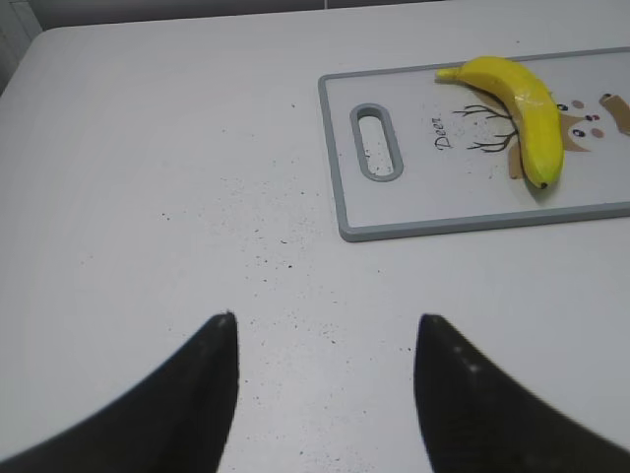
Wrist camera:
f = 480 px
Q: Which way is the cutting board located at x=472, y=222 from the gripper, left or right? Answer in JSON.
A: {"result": "right"}
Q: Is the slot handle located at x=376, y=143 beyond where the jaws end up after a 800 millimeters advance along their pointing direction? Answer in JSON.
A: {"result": false}
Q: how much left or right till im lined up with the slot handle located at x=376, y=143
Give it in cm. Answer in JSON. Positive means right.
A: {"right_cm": 5.3}
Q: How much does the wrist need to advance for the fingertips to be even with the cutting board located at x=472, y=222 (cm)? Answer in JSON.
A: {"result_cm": 28.2}
